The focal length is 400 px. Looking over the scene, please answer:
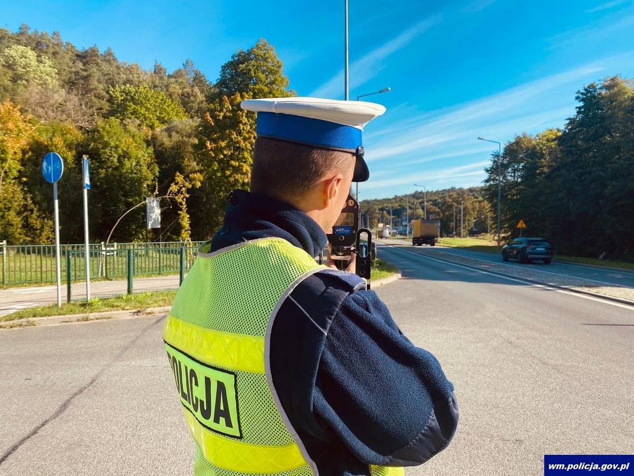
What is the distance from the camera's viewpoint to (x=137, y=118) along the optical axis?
35.6m

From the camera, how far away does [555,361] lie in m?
5.21

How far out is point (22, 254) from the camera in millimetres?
12008

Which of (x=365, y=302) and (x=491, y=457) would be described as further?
(x=491, y=457)

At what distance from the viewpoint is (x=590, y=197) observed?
27844 mm

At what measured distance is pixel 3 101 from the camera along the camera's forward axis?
26.1 metres

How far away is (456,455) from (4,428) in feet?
12.6

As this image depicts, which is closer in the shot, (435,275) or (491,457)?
(491,457)

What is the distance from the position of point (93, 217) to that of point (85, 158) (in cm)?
1445

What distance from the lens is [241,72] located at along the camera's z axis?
2275 cm

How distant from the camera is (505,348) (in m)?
5.81

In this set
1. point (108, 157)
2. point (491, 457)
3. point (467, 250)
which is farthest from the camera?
point (467, 250)

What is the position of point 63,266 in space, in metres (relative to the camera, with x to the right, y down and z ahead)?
(-8.38, 0.96, 13.27)

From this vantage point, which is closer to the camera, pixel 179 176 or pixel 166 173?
pixel 179 176

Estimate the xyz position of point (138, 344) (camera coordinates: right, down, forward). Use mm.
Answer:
(-2732, 1632, 6129)

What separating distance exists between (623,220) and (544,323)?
23.7 meters

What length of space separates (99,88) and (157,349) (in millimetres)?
47982

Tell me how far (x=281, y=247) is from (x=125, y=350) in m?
5.84

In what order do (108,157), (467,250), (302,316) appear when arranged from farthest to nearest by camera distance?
(467,250)
(108,157)
(302,316)

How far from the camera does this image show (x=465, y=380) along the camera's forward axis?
456 centimetres

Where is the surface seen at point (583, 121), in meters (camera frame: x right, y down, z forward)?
(19.22, -8.39, 28.97)

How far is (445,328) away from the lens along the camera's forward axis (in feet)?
23.1

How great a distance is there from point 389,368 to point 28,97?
33784mm
